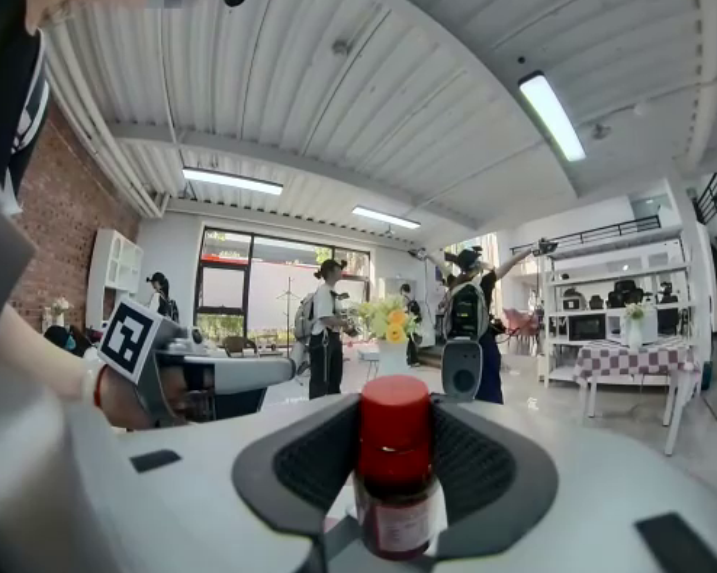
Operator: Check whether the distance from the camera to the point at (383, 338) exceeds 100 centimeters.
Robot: Nope.
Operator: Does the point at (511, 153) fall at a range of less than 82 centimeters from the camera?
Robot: Nope.
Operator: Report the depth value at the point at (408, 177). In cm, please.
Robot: 277.5 centimeters.
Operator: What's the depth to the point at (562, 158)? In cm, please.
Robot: 167.0 centimeters.
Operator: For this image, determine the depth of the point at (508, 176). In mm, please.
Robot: 2317 millimeters.
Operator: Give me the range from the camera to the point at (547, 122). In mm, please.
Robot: 1067 millimeters.
